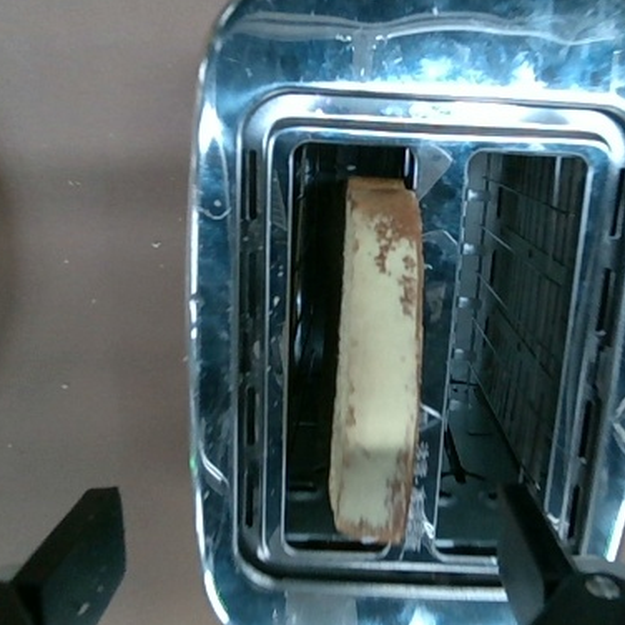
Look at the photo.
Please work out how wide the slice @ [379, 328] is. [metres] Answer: 0.021 metres
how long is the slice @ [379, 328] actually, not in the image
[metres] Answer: 0.101 metres
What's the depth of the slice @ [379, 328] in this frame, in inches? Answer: 6.3 inches
